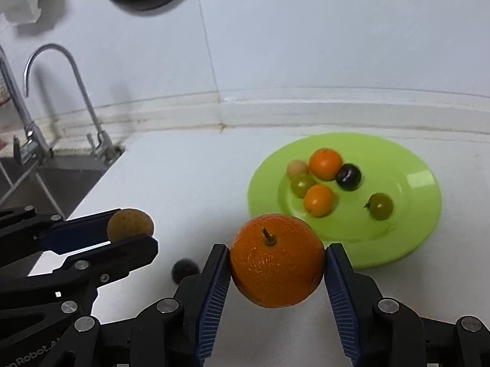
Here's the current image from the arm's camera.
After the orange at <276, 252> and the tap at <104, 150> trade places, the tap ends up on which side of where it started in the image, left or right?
right

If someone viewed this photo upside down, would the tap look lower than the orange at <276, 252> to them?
yes

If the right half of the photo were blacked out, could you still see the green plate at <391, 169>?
no

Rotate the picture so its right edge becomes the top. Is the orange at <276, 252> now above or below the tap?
above

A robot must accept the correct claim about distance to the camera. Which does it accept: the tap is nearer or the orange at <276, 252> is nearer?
the orange is nearer

